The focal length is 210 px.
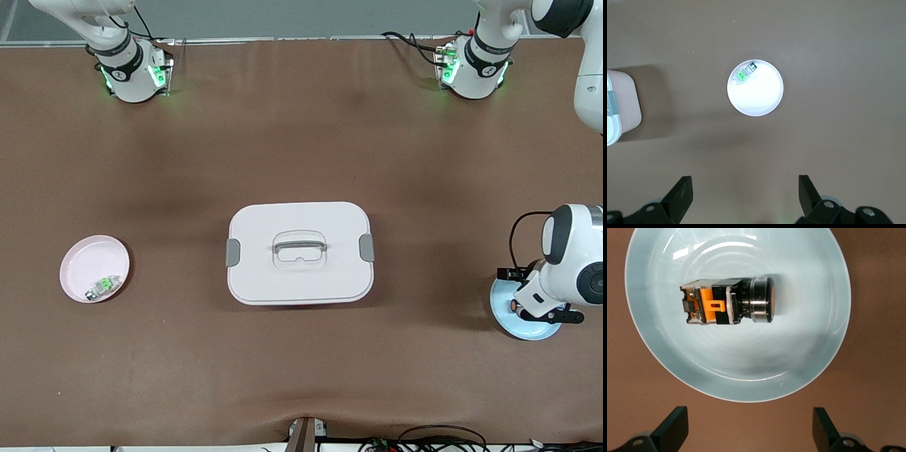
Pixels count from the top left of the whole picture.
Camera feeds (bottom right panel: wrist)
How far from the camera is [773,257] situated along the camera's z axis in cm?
16.6

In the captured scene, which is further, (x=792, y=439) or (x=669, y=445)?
(x=792, y=439)

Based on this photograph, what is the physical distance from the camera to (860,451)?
3.85 inches

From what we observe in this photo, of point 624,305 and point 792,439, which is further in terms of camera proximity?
point 792,439

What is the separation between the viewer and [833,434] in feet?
0.375

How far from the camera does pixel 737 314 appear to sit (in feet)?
0.503

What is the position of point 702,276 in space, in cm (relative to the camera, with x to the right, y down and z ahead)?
(-4.7, -5.4, 18.4)

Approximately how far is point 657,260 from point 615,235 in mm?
44

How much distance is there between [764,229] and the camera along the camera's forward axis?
0.158m

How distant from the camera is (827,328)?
0.578ft

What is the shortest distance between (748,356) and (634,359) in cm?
13.3

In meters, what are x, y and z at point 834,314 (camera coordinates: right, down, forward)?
(0.063, -0.021, 0.167)

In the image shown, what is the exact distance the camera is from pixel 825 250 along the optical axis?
0.488 feet

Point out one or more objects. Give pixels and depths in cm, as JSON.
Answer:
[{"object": "blue plate", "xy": [806, 353], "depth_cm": 19.3}, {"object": "orange switch", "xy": [730, 303], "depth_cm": 15.0}]

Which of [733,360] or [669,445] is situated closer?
[669,445]

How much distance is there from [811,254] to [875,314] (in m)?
0.073

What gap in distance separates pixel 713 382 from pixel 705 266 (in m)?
0.112

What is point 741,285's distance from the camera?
0.515 feet
